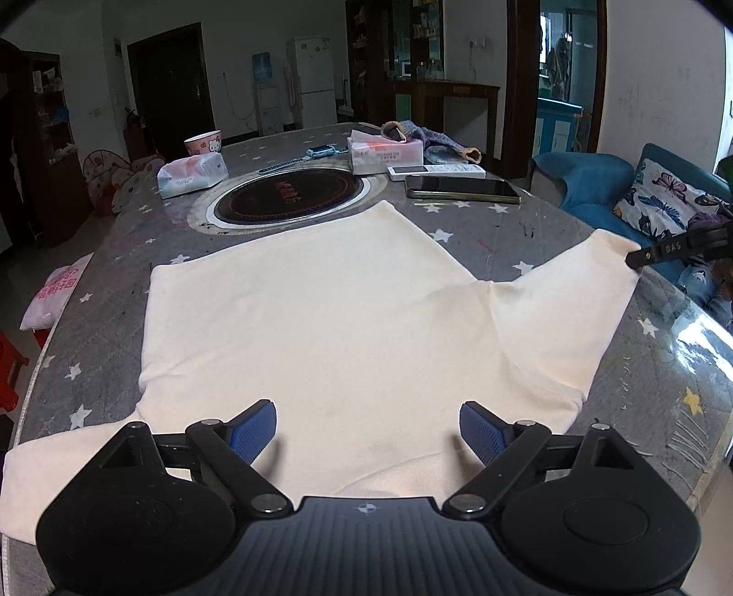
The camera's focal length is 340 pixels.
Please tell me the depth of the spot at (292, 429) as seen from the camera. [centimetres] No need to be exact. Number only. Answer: 18
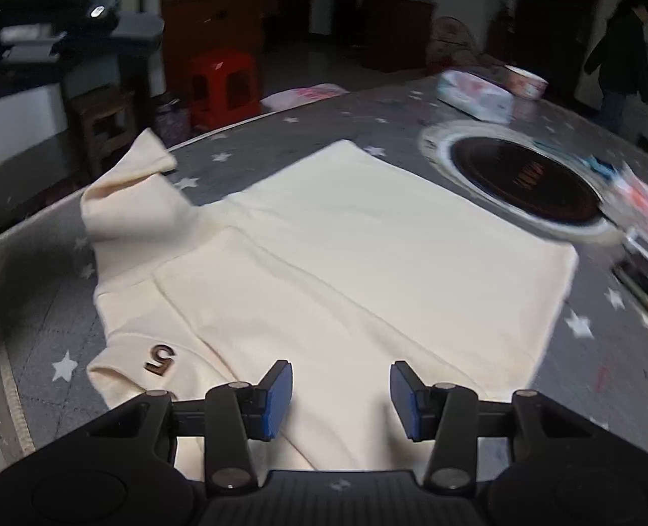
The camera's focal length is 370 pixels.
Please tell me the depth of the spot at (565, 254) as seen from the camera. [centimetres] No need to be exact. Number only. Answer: 29
